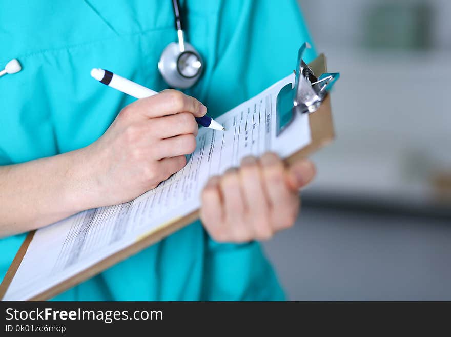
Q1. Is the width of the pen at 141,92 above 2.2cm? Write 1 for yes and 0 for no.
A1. 0

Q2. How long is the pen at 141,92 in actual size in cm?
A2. Around 12.7cm.

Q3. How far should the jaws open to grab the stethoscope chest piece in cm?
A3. Around 4.6cm.

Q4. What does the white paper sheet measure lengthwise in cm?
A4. Around 30.3cm.

